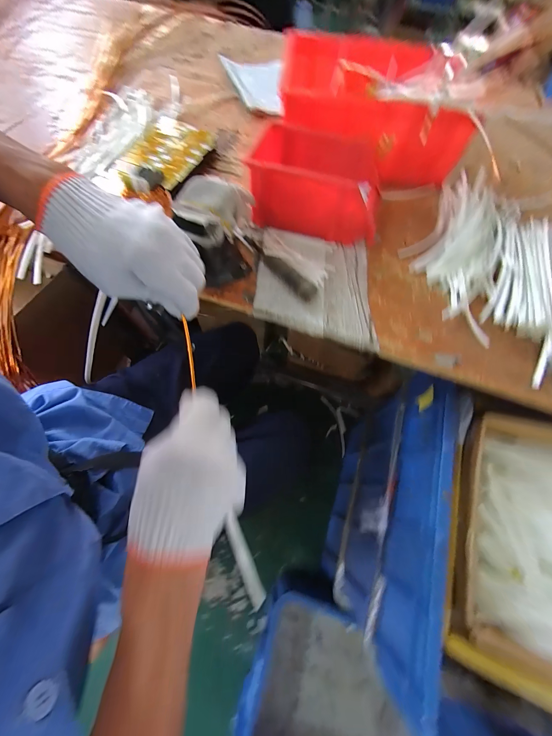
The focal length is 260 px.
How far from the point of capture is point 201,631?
33.91 inches

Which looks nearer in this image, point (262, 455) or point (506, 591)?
point (506, 591)

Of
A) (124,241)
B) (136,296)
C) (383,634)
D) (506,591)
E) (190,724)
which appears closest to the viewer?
(124,241)

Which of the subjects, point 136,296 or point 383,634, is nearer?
point 136,296

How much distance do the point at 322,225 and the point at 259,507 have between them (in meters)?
1.155

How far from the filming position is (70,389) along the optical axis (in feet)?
1.421

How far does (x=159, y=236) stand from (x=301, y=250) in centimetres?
32.3

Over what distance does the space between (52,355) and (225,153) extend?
91.1cm

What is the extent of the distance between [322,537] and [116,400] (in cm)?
94.5

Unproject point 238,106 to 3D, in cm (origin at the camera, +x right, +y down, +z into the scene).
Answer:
(-10.1, -70.3, 67.3)

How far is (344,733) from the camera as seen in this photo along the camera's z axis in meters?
0.789

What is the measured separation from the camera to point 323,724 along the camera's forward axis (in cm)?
79.0

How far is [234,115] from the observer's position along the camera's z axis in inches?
26.57

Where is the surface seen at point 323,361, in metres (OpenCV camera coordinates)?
(0.184, -0.028, 1.021)

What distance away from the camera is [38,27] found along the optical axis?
0.893 m

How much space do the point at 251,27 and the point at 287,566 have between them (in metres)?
1.987

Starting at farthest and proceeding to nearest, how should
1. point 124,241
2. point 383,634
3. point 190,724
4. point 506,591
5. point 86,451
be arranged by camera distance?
point 190,724, point 383,634, point 506,591, point 86,451, point 124,241

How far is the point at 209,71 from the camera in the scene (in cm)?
70.2

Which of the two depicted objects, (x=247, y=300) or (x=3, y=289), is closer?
(x=247, y=300)

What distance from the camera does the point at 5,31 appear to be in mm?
860

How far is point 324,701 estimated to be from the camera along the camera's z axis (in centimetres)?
80.3

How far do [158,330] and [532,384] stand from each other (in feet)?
3.558

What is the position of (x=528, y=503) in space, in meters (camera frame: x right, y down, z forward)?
(0.444, 0.236, 0.471)
